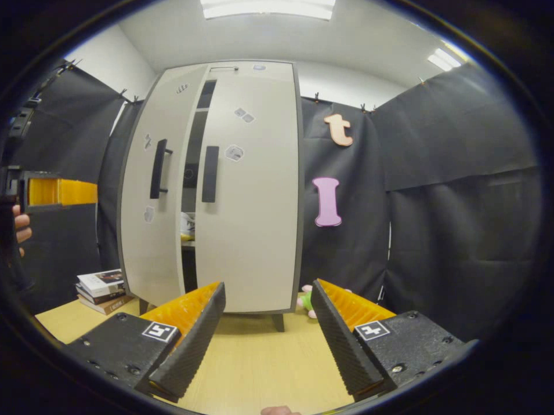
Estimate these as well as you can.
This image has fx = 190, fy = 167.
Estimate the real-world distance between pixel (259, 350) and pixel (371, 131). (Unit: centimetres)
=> About 154.5 centimetres, straight-line.
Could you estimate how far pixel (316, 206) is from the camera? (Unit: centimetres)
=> Maybe 106.7 centimetres.
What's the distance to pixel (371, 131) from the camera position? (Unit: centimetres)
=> Approximately 115.2 centimetres.
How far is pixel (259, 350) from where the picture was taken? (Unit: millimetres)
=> I'd estimate 358 millimetres.
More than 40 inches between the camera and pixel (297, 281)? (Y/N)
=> N
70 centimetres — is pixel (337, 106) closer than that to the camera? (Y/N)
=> N
